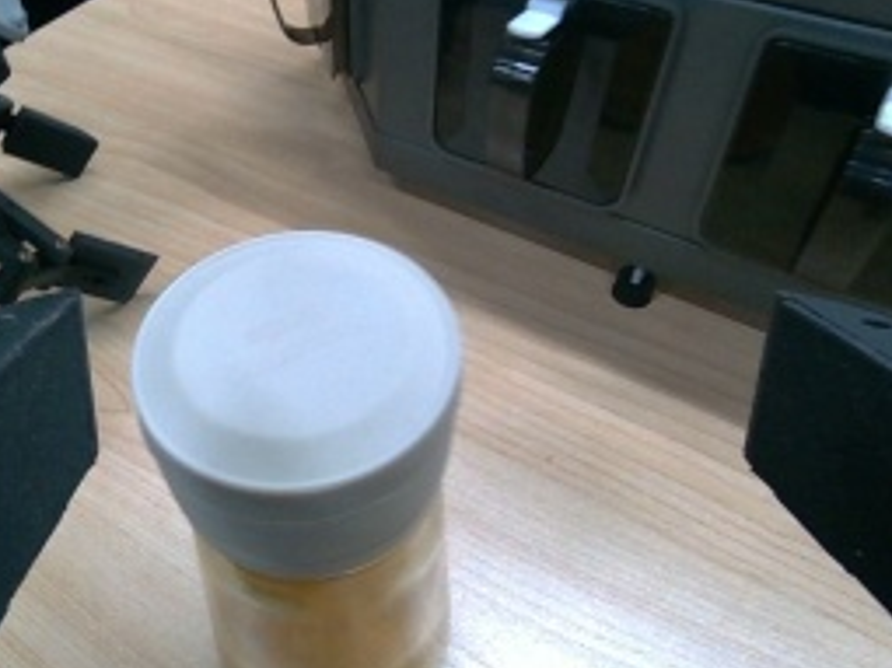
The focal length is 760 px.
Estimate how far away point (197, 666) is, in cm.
21.3
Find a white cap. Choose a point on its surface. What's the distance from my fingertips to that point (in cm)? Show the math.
Where the fingertips would meet: pixel (412, 341), depth ≈ 11.2 cm
White cap: pixel (299, 340), depth ≈ 12.5 cm
Ahead = object depth - fingertip depth = 12.5 - 11.2 = 1.3 cm
Right of the fingertips ≈ -1.8 cm
Down from the fingertips ≈ 0.1 cm
Distance = sqrt(ahead^2 + right^2 + down^2) = sqrt(1.3^2 + (-1.8)^2 + 0.1^2) = 2.2 cm
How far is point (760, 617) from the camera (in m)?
0.21
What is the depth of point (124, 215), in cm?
34.9
